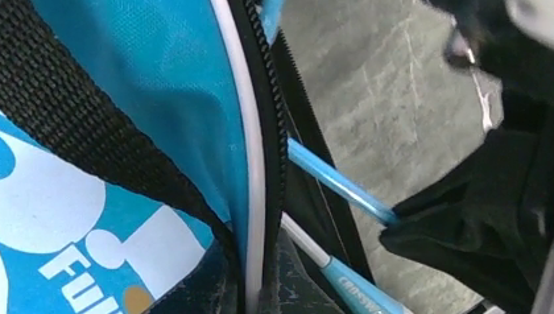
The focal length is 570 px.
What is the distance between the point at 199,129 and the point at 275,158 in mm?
23

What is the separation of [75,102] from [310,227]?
0.224m

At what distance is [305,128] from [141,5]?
0.677 ft

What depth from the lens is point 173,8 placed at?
112 mm

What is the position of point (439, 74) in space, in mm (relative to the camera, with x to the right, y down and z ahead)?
(99, -50, 347)

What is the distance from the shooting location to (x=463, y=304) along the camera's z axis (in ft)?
1.274

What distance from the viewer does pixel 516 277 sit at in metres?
0.184

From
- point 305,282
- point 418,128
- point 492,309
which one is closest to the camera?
point 305,282

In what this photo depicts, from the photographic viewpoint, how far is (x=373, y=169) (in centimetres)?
34.6

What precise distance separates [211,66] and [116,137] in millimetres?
27

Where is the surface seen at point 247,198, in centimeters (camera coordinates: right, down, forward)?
(-0.5, 0.8, 10.5)

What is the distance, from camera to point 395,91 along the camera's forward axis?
13.39 inches

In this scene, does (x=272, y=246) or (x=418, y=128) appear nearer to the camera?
(x=272, y=246)

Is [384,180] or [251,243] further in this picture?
[384,180]

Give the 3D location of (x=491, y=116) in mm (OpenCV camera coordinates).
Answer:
(138, -26, 365)

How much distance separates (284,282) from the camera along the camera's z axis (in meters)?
0.102

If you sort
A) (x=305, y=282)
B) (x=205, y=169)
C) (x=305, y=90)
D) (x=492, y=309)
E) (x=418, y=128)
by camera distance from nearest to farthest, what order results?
(x=305, y=282)
(x=205, y=169)
(x=305, y=90)
(x=418, y=128)
(x=492, y=309)

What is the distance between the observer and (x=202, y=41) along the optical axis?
0.361ft

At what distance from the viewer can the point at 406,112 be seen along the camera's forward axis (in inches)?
13.59

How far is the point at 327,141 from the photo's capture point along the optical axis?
0.333 m

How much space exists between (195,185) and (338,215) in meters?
0.212

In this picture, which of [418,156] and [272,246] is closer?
[272,246]
